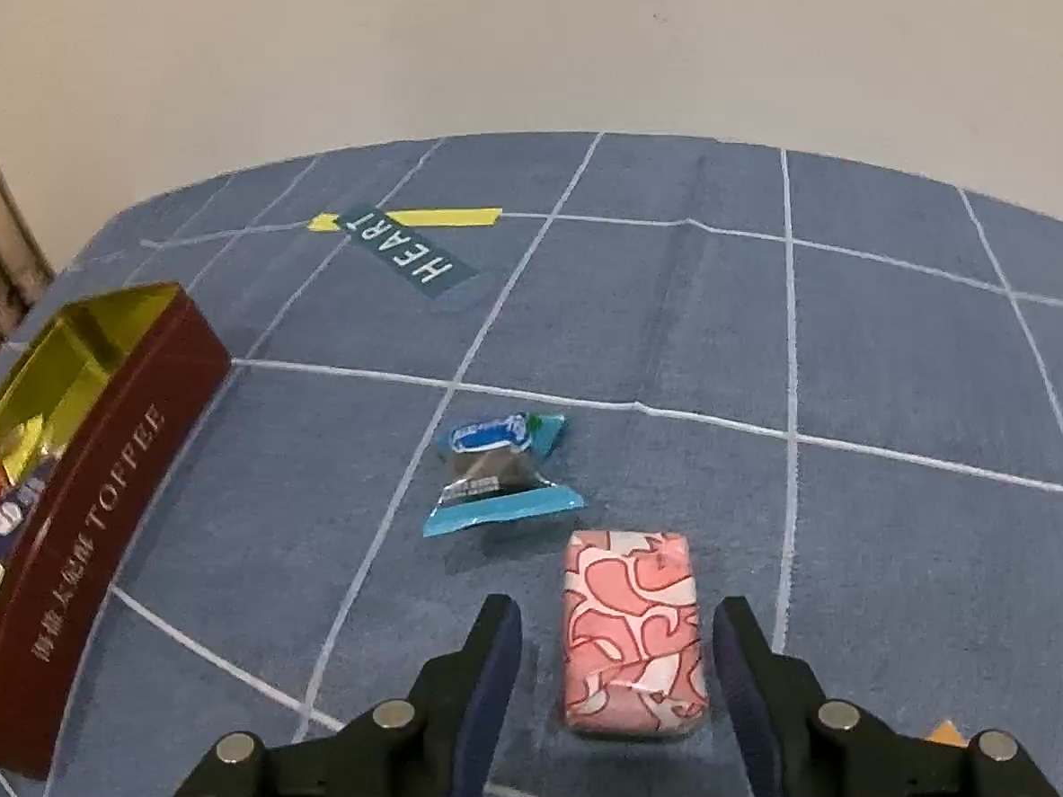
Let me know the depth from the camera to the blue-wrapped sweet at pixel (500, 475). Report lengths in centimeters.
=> Maybe 14.8cm.
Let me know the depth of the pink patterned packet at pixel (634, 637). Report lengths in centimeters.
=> Maybe 12.0cm.
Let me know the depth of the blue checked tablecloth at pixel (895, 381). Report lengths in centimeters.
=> Maybe 19.4cm.
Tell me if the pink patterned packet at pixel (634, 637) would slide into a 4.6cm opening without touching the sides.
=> Yes.
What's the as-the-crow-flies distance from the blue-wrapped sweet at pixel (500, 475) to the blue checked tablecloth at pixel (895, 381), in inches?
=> Around 6.0in.
